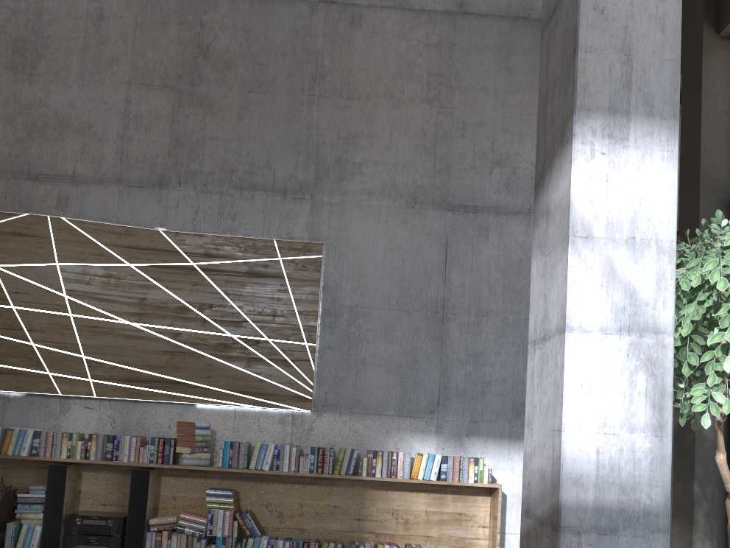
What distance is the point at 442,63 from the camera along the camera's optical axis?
6.39 m

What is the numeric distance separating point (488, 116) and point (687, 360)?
428cm

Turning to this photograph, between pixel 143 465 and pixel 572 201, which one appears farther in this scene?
pixel 143 465

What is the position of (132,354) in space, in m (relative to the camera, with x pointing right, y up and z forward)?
(-2.02, -0.69, 5.54)

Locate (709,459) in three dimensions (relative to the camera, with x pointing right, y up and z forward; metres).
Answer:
(2.42, -1.29, 4.39)

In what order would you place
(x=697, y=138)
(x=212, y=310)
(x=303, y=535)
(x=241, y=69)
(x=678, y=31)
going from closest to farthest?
(x=678, y=31), (x=697, y=138), (x=303, y=535), (x=212, y=310), (x=241, y=69)

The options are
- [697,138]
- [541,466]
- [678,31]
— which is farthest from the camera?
[697,138]

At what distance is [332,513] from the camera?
537 centimetres

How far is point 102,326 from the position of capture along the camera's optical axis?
5549 mm

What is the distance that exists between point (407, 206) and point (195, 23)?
2.59 metres

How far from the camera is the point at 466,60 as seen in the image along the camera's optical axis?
640cm

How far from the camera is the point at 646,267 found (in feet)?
7.99

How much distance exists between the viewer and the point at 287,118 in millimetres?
6203

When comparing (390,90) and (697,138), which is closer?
(697,138)

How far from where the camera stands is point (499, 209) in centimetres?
608

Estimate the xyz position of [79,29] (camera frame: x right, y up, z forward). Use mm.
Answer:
(-2612, 2208, 6326)

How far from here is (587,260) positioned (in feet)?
7.99

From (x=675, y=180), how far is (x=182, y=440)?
4203mm

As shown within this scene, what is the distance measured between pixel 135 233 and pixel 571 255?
437cm

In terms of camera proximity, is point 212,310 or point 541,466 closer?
point 541,466

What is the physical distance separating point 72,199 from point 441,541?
14.7 feet

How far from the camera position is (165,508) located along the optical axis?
5.34 metres

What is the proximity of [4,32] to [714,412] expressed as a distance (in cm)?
662
